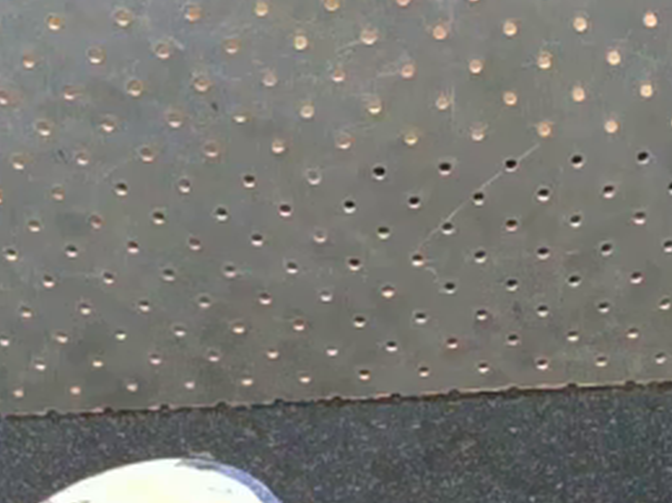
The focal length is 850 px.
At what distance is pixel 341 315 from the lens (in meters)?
0.359

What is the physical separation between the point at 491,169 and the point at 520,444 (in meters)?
0.110

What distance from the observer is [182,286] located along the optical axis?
361mm

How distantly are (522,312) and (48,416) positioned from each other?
21.8 cm

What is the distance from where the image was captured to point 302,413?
369 mm

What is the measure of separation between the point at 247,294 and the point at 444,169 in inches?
3.84

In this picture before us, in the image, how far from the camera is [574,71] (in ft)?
1.030

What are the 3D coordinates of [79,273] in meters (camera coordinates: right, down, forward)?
(-0.106, 0.010, 0.363)

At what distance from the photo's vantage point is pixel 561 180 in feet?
1.078

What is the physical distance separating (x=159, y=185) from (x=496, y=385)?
0.164m

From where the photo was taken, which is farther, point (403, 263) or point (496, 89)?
point (403, 263)

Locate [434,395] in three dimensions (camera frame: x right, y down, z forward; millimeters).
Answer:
(44, 64, 369)

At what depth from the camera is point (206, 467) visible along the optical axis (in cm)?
26.6

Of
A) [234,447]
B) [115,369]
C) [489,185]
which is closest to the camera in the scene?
[489,185]

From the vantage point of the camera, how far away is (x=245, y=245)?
1.153 ft

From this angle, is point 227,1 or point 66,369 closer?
point 227,1

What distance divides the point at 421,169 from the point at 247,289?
89 mm

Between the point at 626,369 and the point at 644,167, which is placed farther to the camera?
the point at 626,369

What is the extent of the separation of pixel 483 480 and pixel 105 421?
0.171 meters

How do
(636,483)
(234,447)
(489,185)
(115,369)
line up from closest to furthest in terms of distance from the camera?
(636,483) < (489,185) < (234,447) < (115,369)

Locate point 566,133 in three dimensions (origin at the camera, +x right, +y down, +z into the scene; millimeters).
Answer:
(89, -45, 322)

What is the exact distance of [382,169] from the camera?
0.334 meters

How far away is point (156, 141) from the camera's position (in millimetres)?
339
